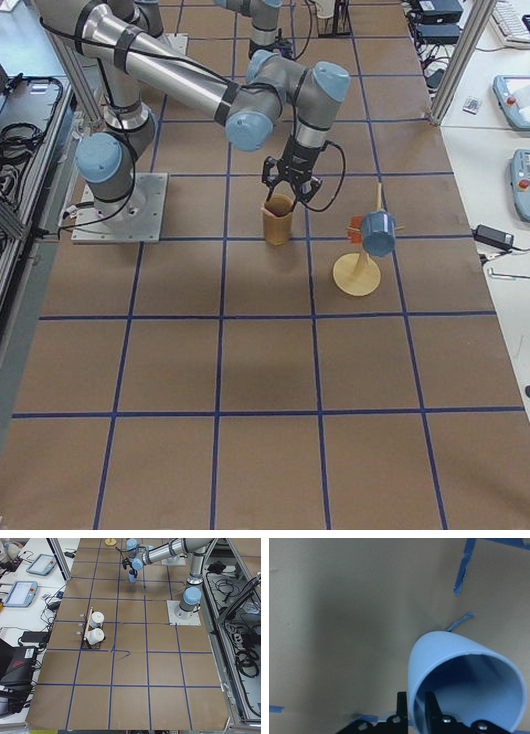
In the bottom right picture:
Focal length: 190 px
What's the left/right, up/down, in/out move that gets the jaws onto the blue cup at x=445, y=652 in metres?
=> 0.020 m to the right / 0.048 m up / 0.018 m back
